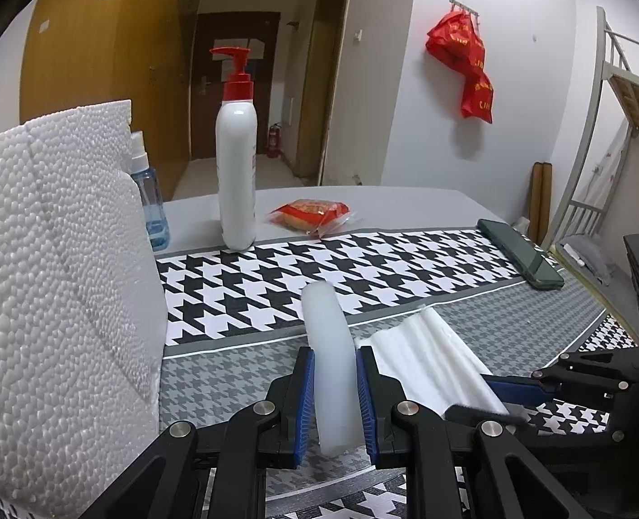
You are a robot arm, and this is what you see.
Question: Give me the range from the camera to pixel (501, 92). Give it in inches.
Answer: Around 45.9 inches.

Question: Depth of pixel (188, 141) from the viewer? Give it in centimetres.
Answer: Around 308.9 centimetres.

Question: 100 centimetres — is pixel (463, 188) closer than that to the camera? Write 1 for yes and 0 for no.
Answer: 0

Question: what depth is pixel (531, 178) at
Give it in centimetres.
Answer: Around 163.6 centimetres.

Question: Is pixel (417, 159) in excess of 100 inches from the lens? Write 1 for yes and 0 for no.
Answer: 0

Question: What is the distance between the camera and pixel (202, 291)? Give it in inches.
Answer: Around 8.8 inches.

